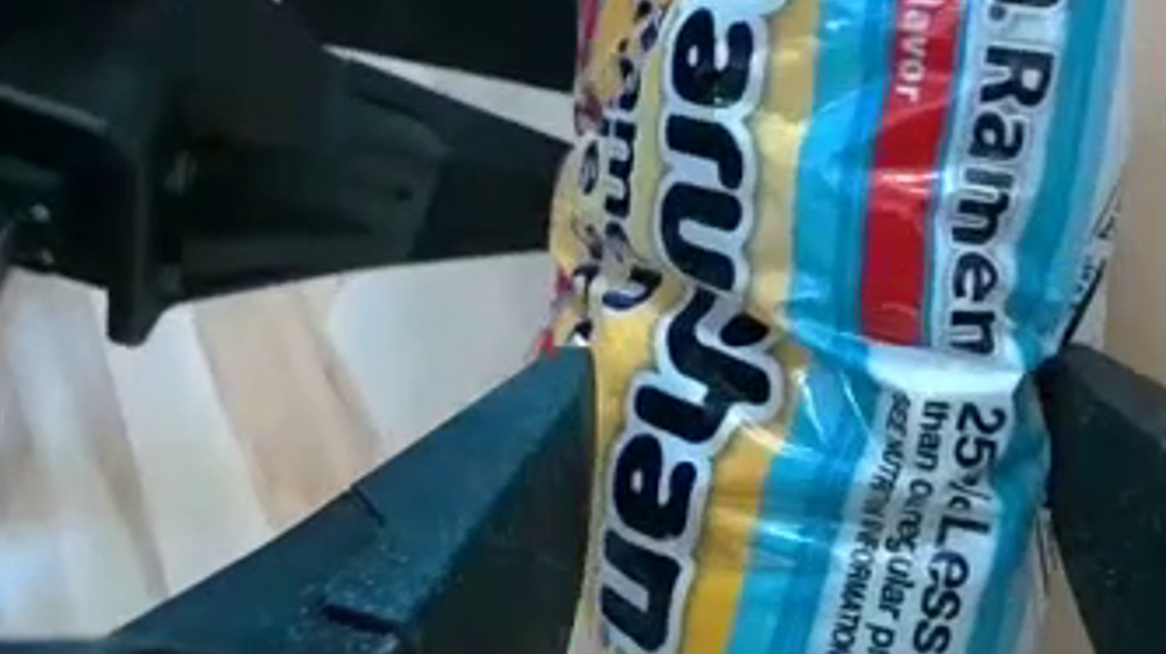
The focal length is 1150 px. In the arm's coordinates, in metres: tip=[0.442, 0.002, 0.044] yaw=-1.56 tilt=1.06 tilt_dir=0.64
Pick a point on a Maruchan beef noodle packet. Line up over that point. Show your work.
Maruchan beef noodle packet: pixel (838, 187)
Going straight down, the gripper lands at: (844, 414)
Offset right in the image ≈ 0.014 m
Offset up in the image ≈ 0.014 m
Image right, in the arm's axes = (cos(yaw), sin(yaw)) = (cos(-1.56), sin(-1.56)) = (0.011, -1.000)
Image up, in the arm's axes = (-sin(yaw), cos(yaw)) = (1.000, 0.011)
Move = offset right × image right + offset up × image up = 0.014 × (0.011, -1.000) + 0.014 × (1.000, 0.011) = (0.014, -0.014) m
New position = tip + move = (0.442, 0.002) + (0.014, -0.014) = (0.456, -0.012) m
Distance to move = √(0.014² + (-0.014)²) = 0.01980 m
Lined up to begin with (within 0.02 m)? 0.01980 < 0.02, so yes
